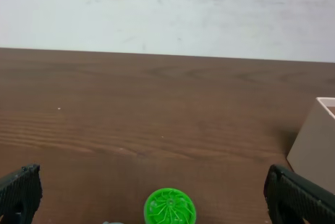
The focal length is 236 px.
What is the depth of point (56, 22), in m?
0.579
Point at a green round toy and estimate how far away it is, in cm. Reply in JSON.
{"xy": [170, 208], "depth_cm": 22.9}
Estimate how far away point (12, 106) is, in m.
0.409
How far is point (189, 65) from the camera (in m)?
0.558
